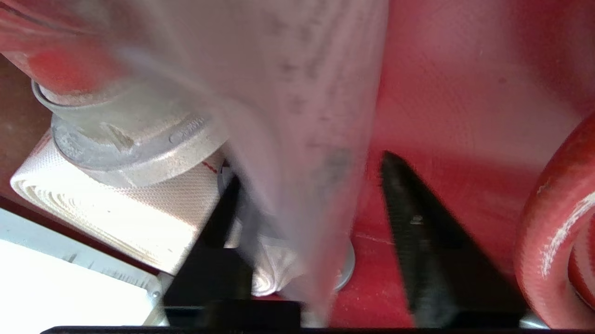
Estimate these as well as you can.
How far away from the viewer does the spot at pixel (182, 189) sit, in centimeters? 22.3
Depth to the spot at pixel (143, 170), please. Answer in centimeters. 13.7
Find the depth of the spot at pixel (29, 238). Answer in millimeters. 267
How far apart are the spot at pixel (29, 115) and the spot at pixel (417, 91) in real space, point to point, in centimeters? 30.5
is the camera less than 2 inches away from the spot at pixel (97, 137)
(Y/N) N
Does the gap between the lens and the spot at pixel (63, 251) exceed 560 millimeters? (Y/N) N
